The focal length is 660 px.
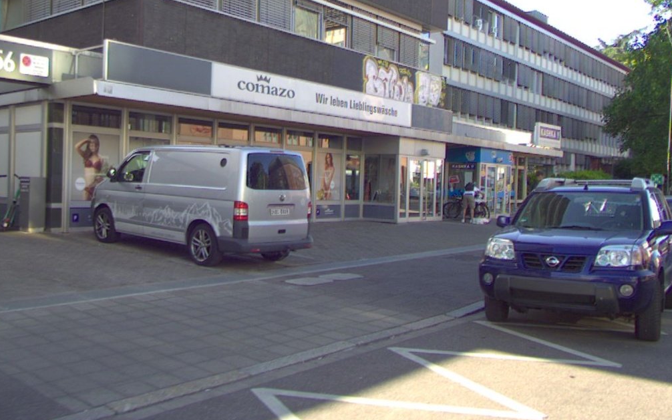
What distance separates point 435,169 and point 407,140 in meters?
2.19

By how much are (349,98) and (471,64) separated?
111 ft

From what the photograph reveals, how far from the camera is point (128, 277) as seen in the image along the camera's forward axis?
29.2 feet

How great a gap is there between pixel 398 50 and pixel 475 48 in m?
30.6

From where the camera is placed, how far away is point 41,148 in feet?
43.6

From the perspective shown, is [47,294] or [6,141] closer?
[47,294]

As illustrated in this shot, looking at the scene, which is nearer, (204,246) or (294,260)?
(204,246)

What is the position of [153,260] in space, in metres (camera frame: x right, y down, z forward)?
(-2.95, 0.81, 10.51)

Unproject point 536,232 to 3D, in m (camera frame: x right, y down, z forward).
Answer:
(2.17, 0.23, 7.93)

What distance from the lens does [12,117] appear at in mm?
13936

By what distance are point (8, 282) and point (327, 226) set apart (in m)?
11.6

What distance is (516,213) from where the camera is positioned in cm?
902

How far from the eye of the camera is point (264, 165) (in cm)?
1048

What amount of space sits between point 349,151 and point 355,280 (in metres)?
12.3

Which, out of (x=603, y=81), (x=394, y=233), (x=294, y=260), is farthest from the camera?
(x=603, y=81)

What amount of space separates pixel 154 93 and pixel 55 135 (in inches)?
89.9

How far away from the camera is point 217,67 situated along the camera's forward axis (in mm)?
15072

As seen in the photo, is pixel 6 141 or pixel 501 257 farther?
pixel 6 141

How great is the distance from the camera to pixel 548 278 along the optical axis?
24.4 feet

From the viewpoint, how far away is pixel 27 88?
13538 mm

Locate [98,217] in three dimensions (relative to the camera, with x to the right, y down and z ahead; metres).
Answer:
(-4.65, 0.15, 12.52)

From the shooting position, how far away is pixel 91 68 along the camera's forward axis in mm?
13698

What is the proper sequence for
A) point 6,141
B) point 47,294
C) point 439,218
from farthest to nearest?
point 439,218, point 6,141, point 47,294
